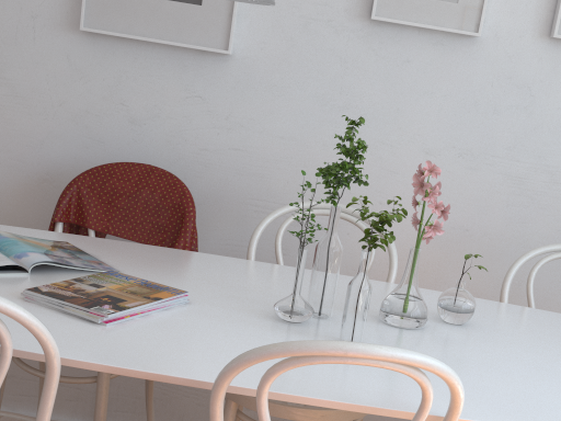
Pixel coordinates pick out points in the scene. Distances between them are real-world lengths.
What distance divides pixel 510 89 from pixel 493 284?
0.58m

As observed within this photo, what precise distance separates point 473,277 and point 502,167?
341 mm

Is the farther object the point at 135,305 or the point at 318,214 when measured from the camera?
the point at 318,214

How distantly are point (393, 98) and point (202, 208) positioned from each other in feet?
2.14

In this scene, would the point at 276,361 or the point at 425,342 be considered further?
the point at 425,342

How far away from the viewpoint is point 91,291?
1.88m

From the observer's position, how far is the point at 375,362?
1366 mm

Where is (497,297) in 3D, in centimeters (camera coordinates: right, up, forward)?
(66, -26, 292)

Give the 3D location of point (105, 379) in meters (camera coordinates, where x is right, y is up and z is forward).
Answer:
(-0.43, -0.42, 2.39)

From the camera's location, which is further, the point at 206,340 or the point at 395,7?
the point at 395,7

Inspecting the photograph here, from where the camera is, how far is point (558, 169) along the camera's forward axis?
2.85 metres

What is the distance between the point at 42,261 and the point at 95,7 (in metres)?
1.04

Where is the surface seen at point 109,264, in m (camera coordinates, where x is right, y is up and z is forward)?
(-0.38, -0.12, 2.19)

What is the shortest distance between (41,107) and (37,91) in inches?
1.9

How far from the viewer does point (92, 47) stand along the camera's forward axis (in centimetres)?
288

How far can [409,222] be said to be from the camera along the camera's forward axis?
290 centimetres

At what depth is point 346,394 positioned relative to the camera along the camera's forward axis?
61.8 inches

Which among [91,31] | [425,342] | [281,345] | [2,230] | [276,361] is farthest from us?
[91,31]

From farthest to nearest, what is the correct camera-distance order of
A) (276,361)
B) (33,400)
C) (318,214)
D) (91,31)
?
(33,400)
(91,31)
(318,214)
(276,361)

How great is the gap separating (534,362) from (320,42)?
1271mm

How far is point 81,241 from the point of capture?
2.38 metres

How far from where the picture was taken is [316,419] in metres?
2.20

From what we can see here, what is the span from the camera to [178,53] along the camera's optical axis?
2866mm
